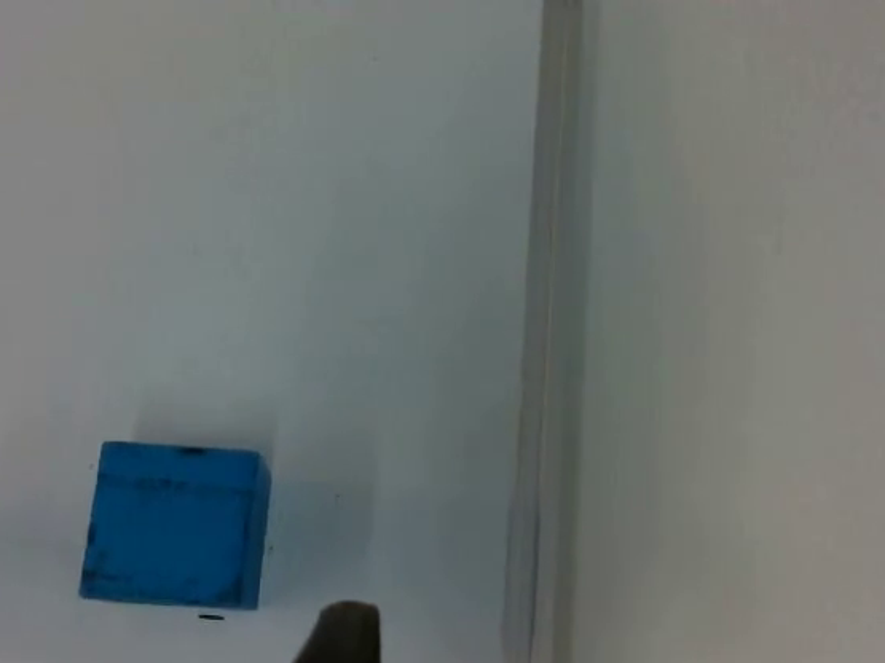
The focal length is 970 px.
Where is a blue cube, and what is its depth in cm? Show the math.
Pixel: (177, 510)
Edges: (170, 603), (181, 447)
Apparent size = √((181 − 170)² + (603 − 447)²) = 156 px
Real size ≈ 4.8 cm
Depth = focal length × real size ÷ apparent size = 970 × 4.8 ÷ 156 = 29.8 cm
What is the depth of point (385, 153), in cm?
38.7
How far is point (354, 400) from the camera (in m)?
0.362
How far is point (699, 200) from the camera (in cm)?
39.1
